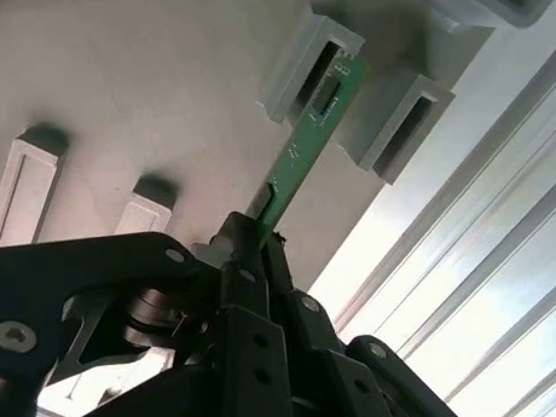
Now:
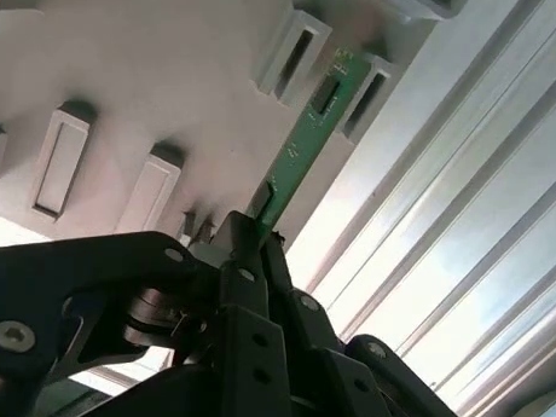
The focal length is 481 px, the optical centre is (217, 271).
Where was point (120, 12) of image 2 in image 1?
[93, 18]
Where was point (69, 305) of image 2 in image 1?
on the gripper
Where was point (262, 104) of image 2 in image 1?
[272, 131]
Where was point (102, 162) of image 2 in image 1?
[76, 199]
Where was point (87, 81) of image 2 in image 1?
[55, 103]
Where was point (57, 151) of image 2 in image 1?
[20, 188]
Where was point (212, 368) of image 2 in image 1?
on the gripper
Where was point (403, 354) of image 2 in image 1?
hidden
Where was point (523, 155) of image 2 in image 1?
out of view
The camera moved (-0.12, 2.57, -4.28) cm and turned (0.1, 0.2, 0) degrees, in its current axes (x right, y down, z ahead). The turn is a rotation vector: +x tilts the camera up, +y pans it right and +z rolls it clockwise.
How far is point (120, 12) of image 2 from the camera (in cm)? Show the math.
Match in image 1: (93, 18)
Lens distortion: small
Without the rotation = (93, 18) rotated by (-0.1, -0.2, 0) degrees = (91, 19)
Shift in x = 91 - 120 = -29 px
Pixels from centre = 91 - 217 = -126 px
Depth = (focal length × move right - pixels from centre × move ahead) / shift = (481 × (-0.12) - (-126) × (-4.28)) / (-29) = (-57.72 - 539.28) / (-29) = -597 / (-29) = 20.6 cm
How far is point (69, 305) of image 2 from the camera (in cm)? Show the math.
Match in image 1: it moves with the camera, so can't triangulate
Depth by eye ≈ 9.1 cm
